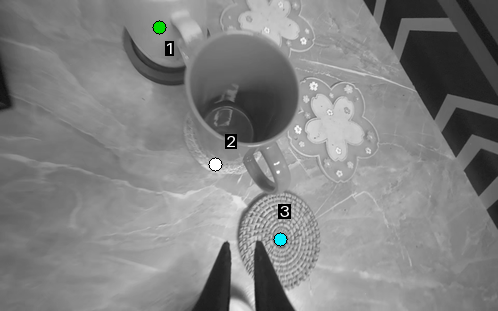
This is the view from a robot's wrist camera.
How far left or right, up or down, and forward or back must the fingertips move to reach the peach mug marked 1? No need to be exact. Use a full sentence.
The peach mug marked 1 is 7 cm left, 11 cm up and 13 cm forward.
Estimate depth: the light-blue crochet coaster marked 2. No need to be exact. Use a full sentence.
The camera is 22 cm from the light-blue crochet coaster marked 2.
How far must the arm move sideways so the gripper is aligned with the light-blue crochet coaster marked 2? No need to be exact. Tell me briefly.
Around 3 cm left.
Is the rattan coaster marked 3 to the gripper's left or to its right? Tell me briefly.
Right for the rattan coaster marked 3.
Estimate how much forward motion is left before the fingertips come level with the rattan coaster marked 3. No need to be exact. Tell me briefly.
Something like 9 cm.
